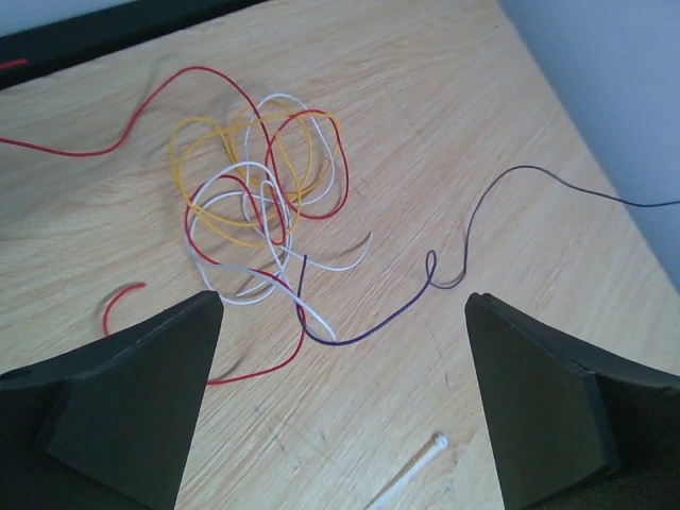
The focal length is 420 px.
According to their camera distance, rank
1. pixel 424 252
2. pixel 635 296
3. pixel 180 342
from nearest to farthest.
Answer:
pixel 180 342 → pixel 424 252 → pixel 635 296

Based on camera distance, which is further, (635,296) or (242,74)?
(635,296)

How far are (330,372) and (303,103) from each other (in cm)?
20.3

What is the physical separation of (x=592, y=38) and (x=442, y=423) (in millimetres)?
540

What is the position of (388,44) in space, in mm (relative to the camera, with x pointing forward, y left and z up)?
(391, -48, 200)

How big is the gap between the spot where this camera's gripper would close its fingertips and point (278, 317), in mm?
130

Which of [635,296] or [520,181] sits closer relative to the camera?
[520,181]

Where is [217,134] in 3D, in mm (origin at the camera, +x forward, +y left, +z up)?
(280, 81, 82)

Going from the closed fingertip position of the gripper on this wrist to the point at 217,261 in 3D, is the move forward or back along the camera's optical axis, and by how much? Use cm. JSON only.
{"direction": "forward", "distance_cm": 11.1}

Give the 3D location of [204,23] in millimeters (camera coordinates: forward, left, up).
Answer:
(294, 95, 165)

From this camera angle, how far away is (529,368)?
9.7 centimetres

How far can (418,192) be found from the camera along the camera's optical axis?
0.366 m

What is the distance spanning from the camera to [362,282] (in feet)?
1.029

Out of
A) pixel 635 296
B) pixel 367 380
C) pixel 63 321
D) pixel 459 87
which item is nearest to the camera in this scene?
pixel 63 321

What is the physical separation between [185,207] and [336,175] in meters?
0.118

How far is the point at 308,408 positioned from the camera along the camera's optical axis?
26.9cm

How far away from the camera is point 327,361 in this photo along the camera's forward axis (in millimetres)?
284

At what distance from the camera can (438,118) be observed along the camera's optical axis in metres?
0.403

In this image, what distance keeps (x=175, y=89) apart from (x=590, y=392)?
28.3 centimetres

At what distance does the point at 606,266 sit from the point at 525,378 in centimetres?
49.4

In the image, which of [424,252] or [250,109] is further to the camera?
[424,252]

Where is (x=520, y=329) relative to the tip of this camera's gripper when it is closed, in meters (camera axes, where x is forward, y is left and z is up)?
(-0.046, -0.052, -0.001)

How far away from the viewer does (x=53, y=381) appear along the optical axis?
6.8cm

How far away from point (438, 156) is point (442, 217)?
6.0 centimetres

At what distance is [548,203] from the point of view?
1.540ft

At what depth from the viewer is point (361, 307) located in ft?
1.011

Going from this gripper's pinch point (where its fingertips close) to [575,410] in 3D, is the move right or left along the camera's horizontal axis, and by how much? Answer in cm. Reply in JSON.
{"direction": "right", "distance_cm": 5.1}
